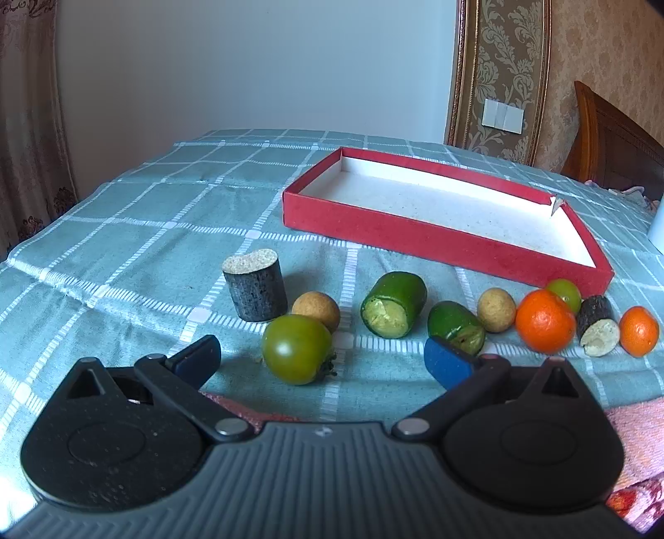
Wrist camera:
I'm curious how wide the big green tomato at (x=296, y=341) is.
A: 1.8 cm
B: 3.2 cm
B
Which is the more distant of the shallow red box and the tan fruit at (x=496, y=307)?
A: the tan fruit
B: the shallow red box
B
